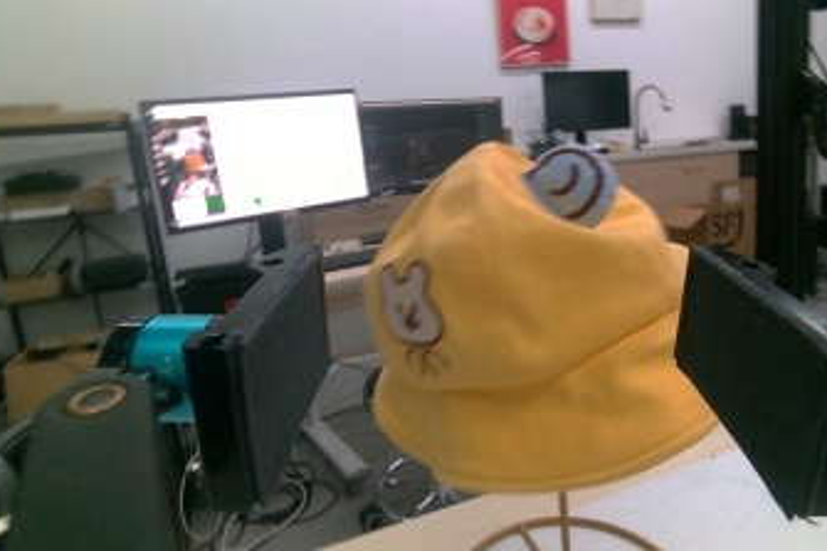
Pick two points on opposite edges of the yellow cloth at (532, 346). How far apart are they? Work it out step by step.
Physical size ≈ 16.1 cm
Opposite edges: (497, 144), (558, 490)
Apparent size = √((558 - 497)² + (490 - 144)²) = 351 px
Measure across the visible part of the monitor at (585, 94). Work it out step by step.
Physical size ≈ 34.7 cm
Opposite edges: (584, 73), (588, 129)
Apparent size = √((588 - 584)² + (129 - 73)²) = 56 px
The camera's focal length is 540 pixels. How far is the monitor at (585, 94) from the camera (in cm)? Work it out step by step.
Distance from the camera = focal length · physical size / apparent size = 540 · 34.7 / 56 = 334.6 cm
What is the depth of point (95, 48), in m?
2.54
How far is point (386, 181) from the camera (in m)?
1.87
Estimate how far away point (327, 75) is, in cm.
295.8
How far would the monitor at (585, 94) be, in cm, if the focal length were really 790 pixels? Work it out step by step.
Distance from the camera = focal length · physical size / apparent size = 790 · 34.7 / 56 = 489.5 cm
